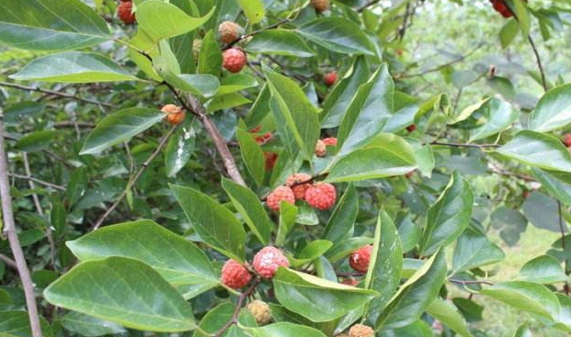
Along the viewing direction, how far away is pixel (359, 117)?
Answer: Maybe 65 centimetres.
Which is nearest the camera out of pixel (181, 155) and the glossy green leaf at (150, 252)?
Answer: The glossy green leaf at (150, 252) is closer.
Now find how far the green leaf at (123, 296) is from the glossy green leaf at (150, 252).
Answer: 6 centimetres
